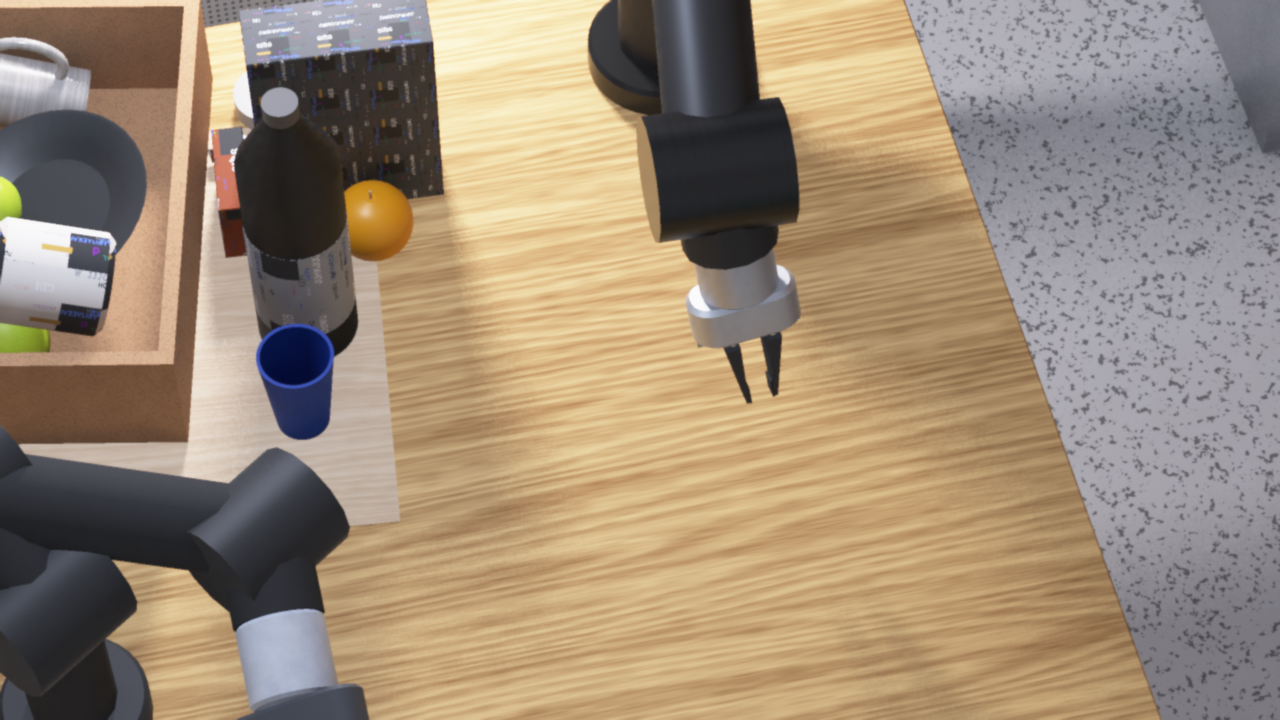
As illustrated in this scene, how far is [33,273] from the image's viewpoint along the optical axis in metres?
2.761

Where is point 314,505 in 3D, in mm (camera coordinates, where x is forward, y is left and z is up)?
(2550, 249, -111)

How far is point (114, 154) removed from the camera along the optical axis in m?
2.924

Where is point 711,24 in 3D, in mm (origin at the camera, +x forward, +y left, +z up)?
(2641, -57, 266)

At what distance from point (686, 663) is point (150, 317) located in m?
0.580

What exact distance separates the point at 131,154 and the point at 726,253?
22.88 inches

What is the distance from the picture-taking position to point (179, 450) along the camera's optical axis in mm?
2858

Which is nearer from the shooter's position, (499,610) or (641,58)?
(499,610)

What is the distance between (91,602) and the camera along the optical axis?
253.6 centimetres

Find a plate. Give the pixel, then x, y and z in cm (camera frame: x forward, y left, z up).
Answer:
[75, 171], at (293.6, 49.7, 16.6)

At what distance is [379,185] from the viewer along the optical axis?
2.941 meters

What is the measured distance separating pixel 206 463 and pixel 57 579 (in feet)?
1.115

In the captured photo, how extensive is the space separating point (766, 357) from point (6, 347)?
2.114 ft

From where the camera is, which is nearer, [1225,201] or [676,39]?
[676,39]

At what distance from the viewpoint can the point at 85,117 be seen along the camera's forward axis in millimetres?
2940

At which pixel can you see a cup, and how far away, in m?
(298, 378), 2.867 m

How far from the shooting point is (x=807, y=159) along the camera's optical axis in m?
3.042

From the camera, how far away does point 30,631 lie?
98.84 inches

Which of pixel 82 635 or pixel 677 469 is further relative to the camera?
pixel 677 469
